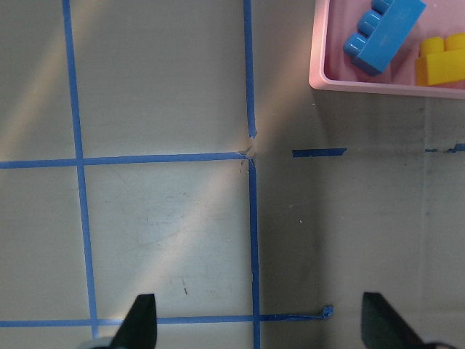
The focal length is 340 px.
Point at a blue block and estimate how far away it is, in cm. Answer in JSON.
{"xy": [385, 27], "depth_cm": 41.1}
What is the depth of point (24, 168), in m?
0.475
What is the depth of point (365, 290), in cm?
48.8
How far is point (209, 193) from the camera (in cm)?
47.5
